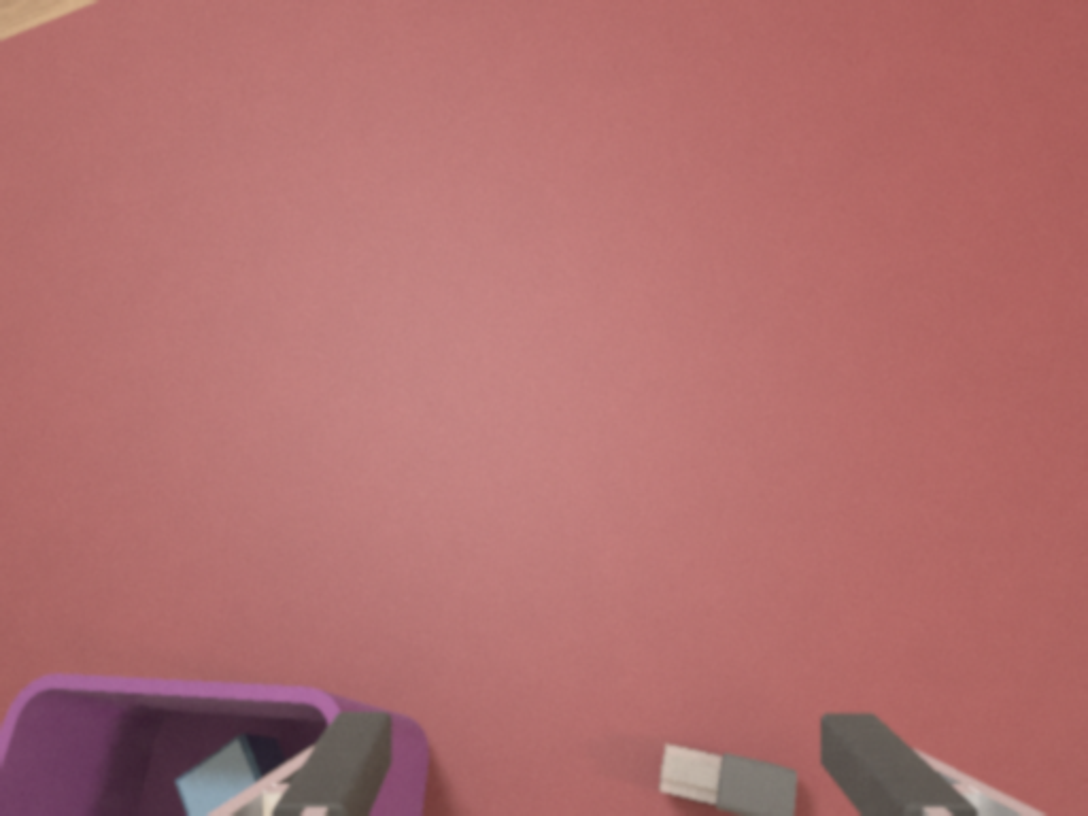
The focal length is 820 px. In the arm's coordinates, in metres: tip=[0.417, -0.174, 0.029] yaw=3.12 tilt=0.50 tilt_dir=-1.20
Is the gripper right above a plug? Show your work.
Plug: at (729, 783)
Spot straight below the gripper: (660, 770)
Error right in the image ~ 0.019 m
Error up in the image ~ -0.004 m
Image right, in the arm's axes = (cos(yaw), sin(yaw)) = (cos(3.12), sin(3.12)) = (-1.000, 0.022)
Image up, in the arm's axes = (-sin(yaw), cos(yaw)) = (-0.022, -1.000)
Move = error right * image right + error up * image up = 0.019 * (-1.000, 0.022) + (-0.004) * (-0.022, -1.000) = (-0.019, 0.004) m
New position = tip + move = (0.417, -0.174) + (-0.019, 0.004) = (0.398, -0.170) m
Length of the move = sqrt((-0.019)**2 + 0.004**2) = 0.019 m
Lined up (within 0.02 m)? 0.019 < 0.02, so yes
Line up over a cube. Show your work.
Cube: at (230, 772)
Spot straight below the gripper: (660, 770)
Error right in the image ~ -0.117 m
Error up in the image ~ -0.001 m
Image right, in the arm's axes = (cos(yaw), sin(yaw)) = (cos(3.12), sin(3.12)) = (-1.000, 0.022)
Image up, in the arm's axes = (-sin(yaw), cos(yaw)) = (-0.022, -1.000)
Move = error right * image right + error up * image up = -0.117 * (-1.000, 0.022) + (-0.001) * (-0.022, -1.000) = (0.117, -0.002) m
New position = tip + move = (0.417, -0.174) + (0.117, -0.002) = (0.534, -0.176) m
Length of the move = sqrt(0.117**2 + (-0.002)**2) = 0.117 m
Lined up before the move (within 0.02 m)? 0.117 >= 0.02, so no
